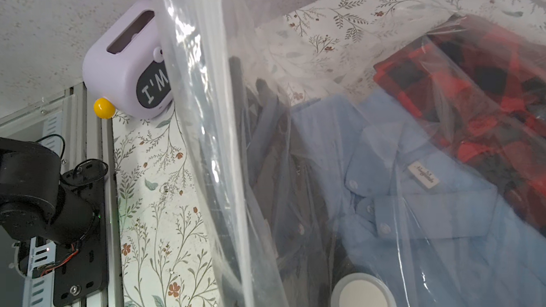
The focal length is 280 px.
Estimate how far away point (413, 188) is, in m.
0.312
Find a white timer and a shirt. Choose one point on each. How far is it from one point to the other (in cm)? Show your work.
White timer: pixel (126, 78), depth ~ 40.6 cm
Shirt: pixel (515, 106), depth ~ 34.4 cm
Gap across the image ~ 51.4 cm
Depth gap = 40.6 - 34.4 = 6.2 cm
Total distance = sqrt(gap across the image**2 + depth gap**2) = sqrt(51.4**2 + 6.2**2) = 51.8 cm
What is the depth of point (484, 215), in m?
0.289
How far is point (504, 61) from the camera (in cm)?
38.2
